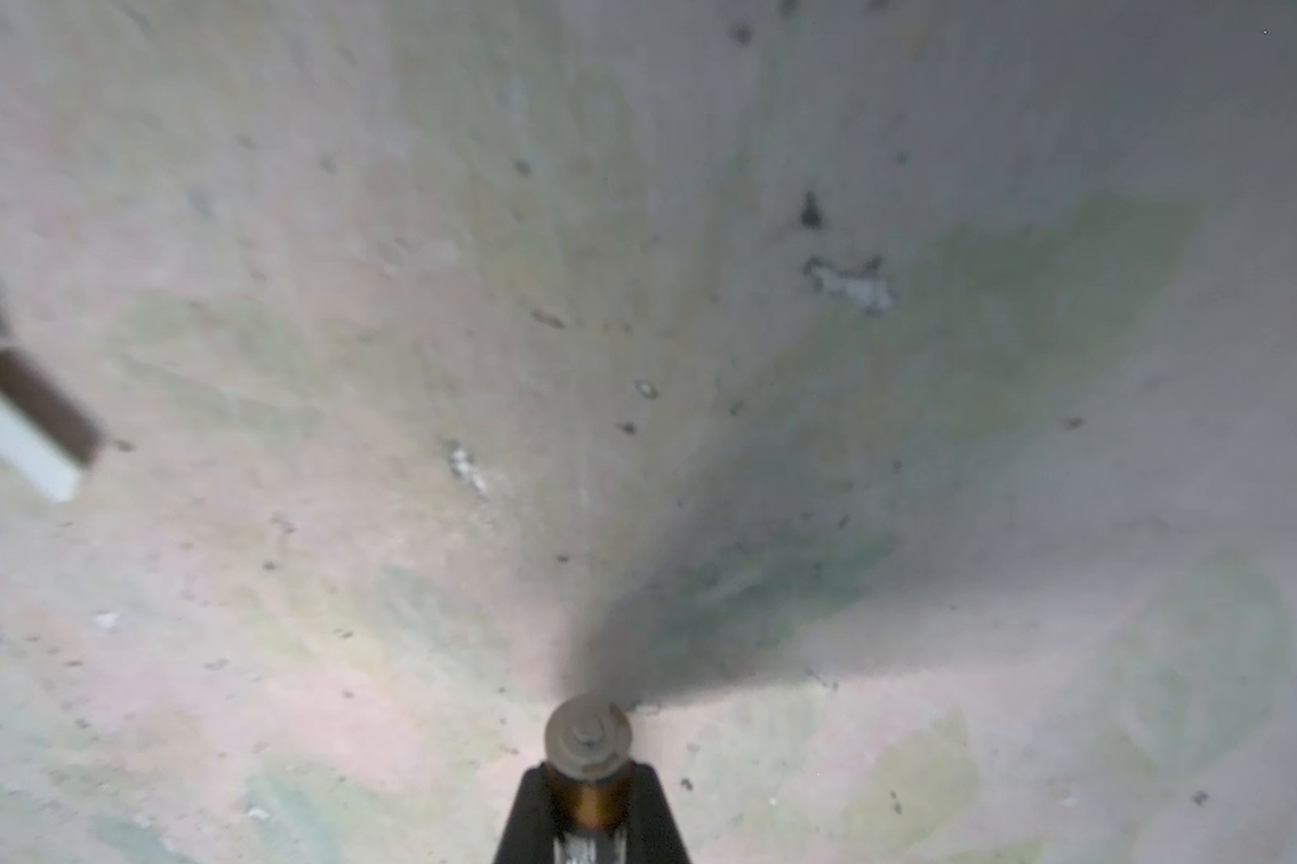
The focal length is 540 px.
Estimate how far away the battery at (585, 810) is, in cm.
8.2
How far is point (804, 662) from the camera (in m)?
0.095
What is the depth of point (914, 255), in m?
0.065
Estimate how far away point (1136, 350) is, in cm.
6.6
